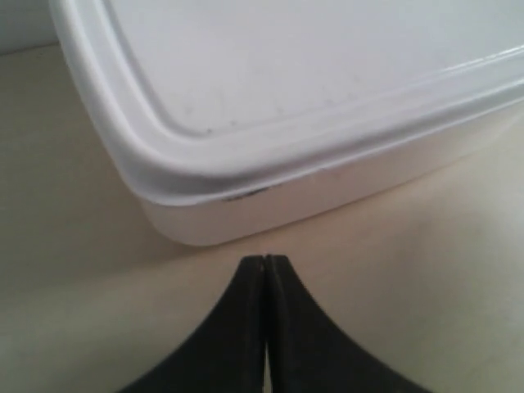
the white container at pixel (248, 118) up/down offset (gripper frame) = Up 2 inches.
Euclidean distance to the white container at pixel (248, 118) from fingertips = 2 inches.
